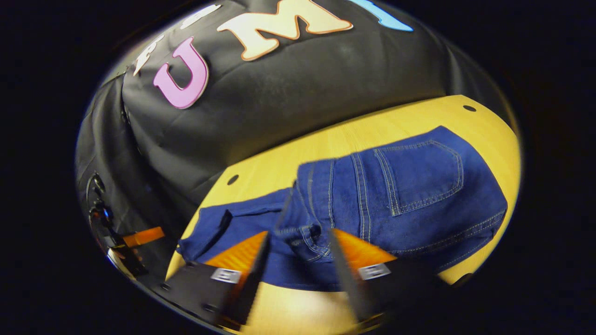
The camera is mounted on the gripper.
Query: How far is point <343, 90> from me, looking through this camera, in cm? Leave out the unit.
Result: 35.6
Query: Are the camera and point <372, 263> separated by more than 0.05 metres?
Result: yep
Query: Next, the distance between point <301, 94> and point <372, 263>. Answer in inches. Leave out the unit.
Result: 17.6
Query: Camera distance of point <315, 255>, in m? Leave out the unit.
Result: 0.145
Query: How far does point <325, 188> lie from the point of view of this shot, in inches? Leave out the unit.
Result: 7.9
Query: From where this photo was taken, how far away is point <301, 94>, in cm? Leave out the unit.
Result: 38.0
